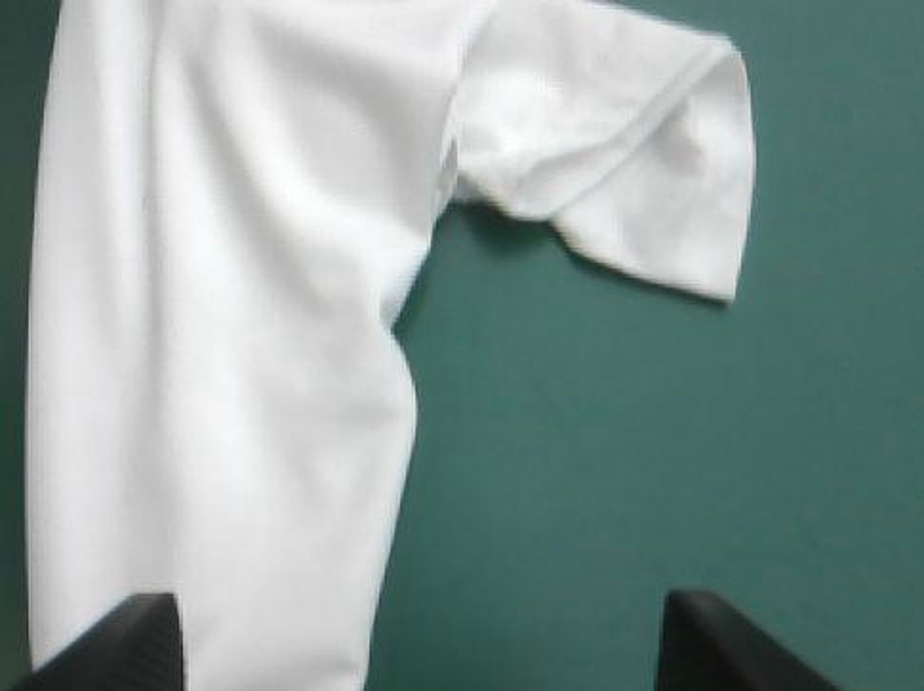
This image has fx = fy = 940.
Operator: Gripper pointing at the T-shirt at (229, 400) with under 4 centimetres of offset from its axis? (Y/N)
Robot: N
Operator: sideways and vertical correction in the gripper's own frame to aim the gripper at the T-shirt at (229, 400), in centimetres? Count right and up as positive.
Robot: -5.7, -2.5
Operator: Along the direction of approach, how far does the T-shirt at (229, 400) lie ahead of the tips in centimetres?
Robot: 16.3
